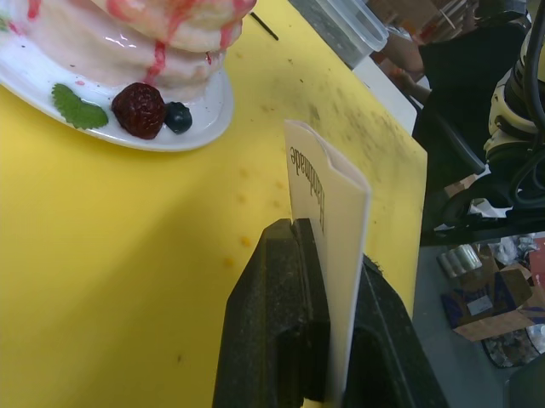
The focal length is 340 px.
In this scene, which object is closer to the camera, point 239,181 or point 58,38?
point 58,38

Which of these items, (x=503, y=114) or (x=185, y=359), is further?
(x=503, y=114)

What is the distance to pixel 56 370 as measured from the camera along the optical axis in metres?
0.088

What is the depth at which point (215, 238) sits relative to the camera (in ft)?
0.458

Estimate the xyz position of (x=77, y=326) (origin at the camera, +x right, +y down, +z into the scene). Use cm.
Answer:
(-5.6, 3.5, 9.5)

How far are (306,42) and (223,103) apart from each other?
0.220 metres

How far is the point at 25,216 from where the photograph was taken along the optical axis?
10.2 cm

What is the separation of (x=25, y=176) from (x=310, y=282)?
4.07 inches

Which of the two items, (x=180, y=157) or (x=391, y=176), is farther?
(x=391, y=176)

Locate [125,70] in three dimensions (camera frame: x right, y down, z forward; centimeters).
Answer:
(-5.5, -5.0, 12.3)

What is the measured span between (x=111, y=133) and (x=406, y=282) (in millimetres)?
197

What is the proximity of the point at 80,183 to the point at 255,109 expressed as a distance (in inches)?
4.86

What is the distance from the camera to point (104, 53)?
0.382ft

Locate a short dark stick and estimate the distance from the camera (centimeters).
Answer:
[263,25], 29.5 centimeters

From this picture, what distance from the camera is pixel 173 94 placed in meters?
0.142

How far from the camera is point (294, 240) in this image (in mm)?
77

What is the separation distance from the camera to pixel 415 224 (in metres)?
0.281

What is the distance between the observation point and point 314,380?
0.062m
